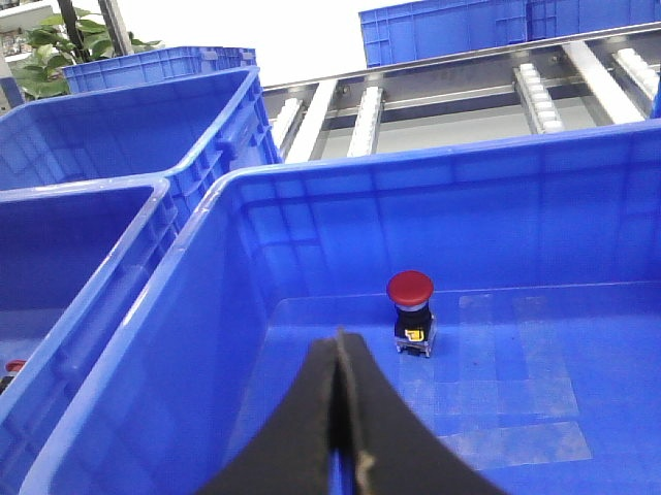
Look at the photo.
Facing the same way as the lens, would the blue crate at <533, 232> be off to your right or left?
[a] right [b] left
a
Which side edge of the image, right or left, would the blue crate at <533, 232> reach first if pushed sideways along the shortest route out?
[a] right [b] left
a
